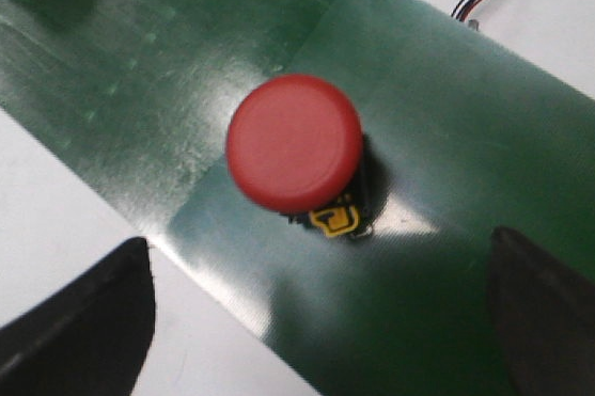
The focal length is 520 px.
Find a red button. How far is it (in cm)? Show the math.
Location: (295, 136)
Edges: (294, 75), (294, 212)
Size in pixels = 212 - 75 = 137 px
Real size ≈ 4.0 cm
Depth = focal length · real size / size in pixels = 520 · 4.0 / 137 = 15.2 cm
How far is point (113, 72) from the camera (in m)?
0.239
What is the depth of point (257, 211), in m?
0.215
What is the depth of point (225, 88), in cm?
22.8
